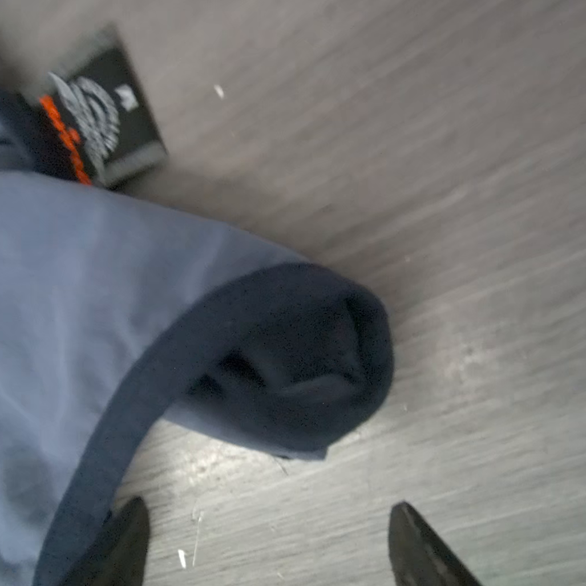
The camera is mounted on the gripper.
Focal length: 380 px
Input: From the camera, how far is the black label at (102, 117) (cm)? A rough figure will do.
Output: It's about 13 centimeters away.
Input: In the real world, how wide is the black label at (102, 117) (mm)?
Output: About 34 millimeters across.
